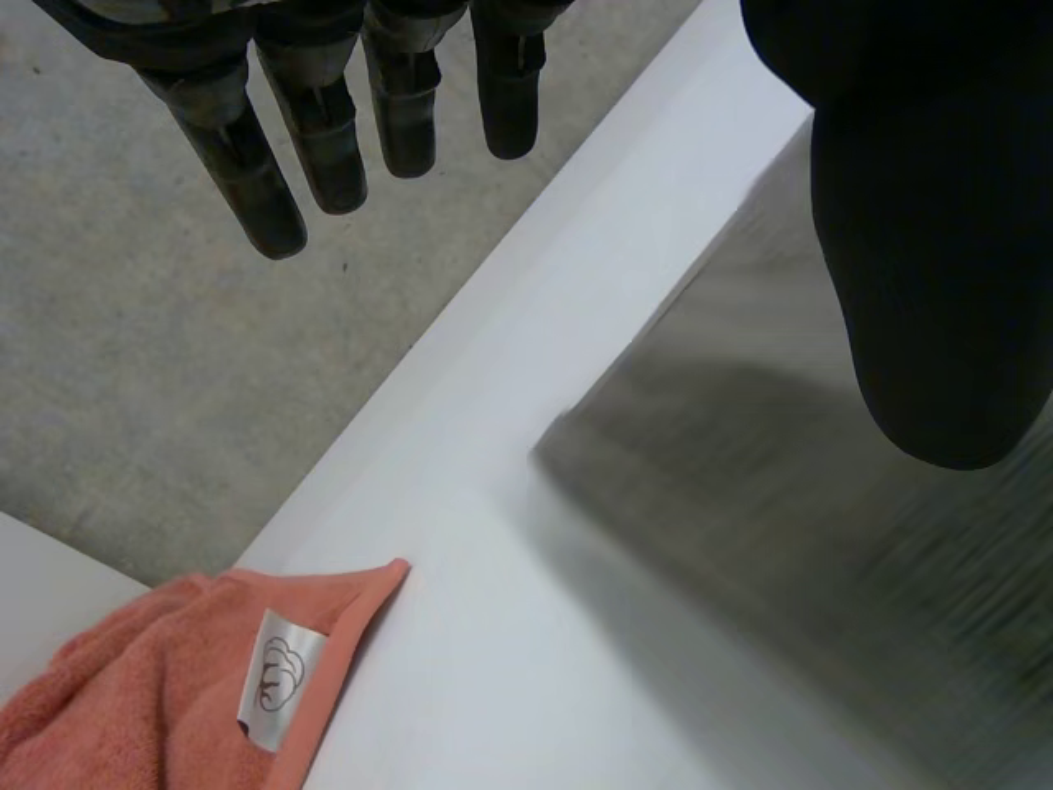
Side to side, the width of the white tag at (272, 678) is about 25 mm.
In this photo, of the white tag at (272, 678) and the orange towel at (132, 708), the more distant one is the orange towel.
